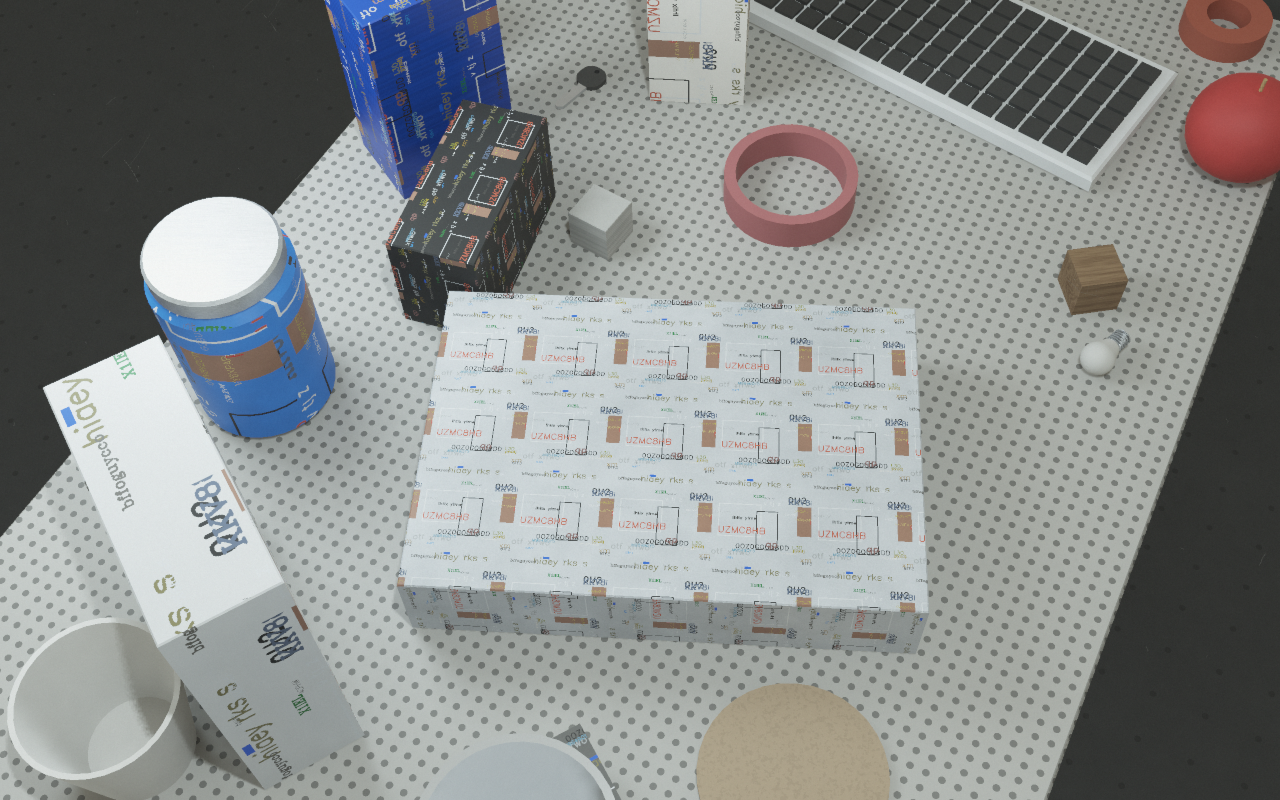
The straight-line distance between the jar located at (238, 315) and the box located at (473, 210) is 17.0 centimeters.
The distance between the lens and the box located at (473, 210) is 90.2 centimeters.
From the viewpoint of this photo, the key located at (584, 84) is 106.5 centimeters away.
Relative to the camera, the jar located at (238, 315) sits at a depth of 80.6 centimeters.
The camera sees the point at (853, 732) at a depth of 78.6 centimeters.
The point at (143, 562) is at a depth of 64.4 centimeters.
